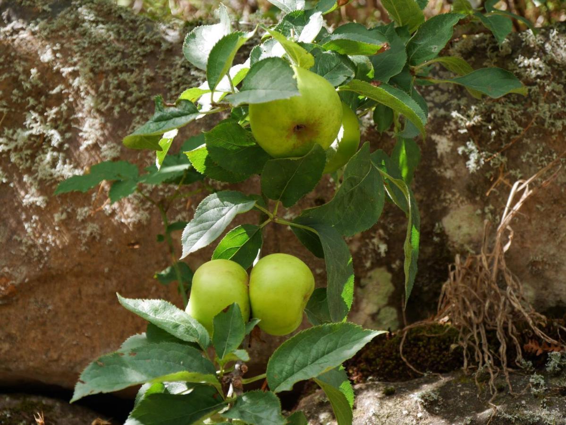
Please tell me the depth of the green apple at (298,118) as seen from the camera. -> approx. 0.547m
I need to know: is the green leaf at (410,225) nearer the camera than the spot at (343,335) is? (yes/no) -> no
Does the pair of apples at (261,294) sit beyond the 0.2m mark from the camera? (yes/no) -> yes
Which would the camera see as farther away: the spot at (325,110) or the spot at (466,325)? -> the spot at (466,325)
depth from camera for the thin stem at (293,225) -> approx. 0.613m
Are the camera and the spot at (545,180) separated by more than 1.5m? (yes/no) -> no
